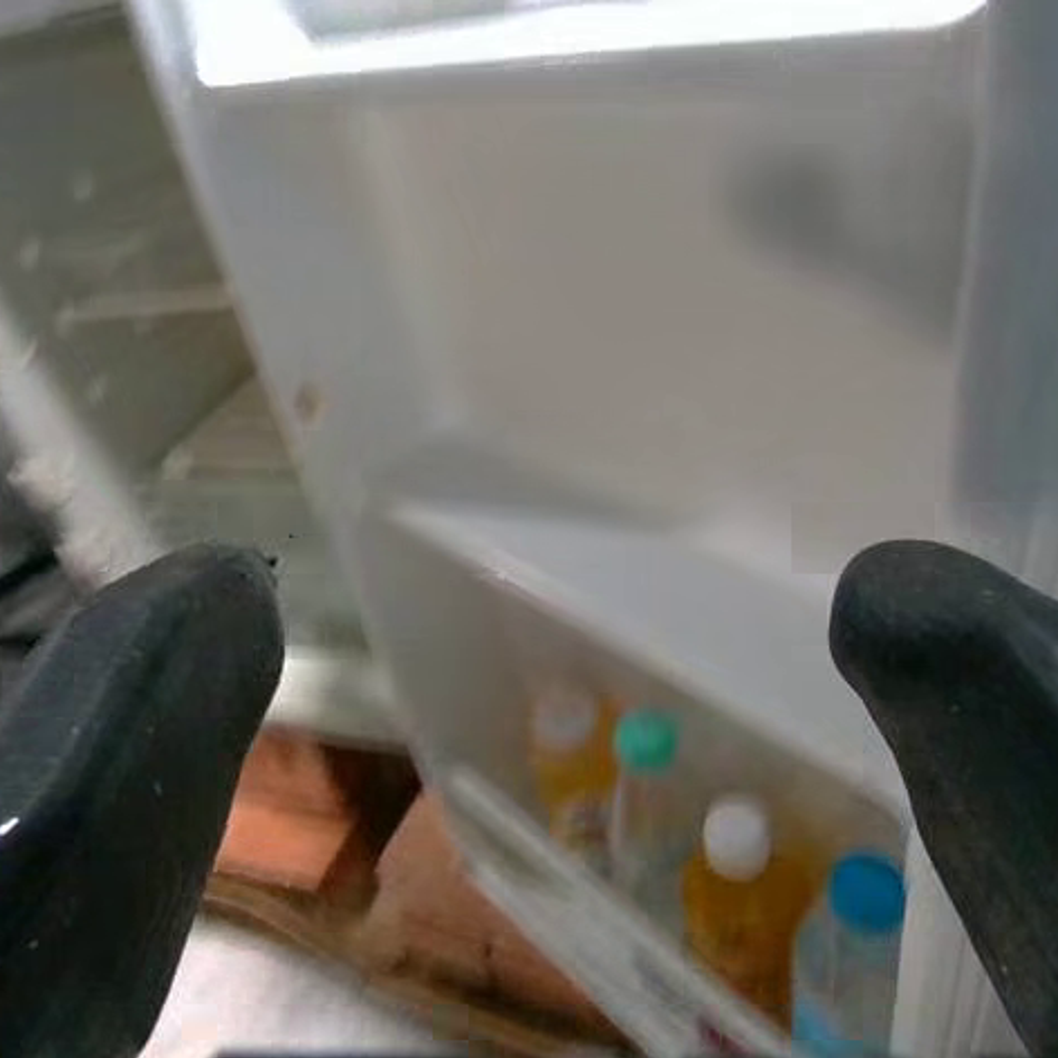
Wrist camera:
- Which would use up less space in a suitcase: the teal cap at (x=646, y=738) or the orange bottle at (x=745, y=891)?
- the teal cap
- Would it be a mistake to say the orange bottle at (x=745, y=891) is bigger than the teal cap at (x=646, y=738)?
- no
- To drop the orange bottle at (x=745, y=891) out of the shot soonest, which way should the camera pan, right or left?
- left
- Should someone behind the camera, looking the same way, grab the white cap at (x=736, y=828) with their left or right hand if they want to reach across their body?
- left
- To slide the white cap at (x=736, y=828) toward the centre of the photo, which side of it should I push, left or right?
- right
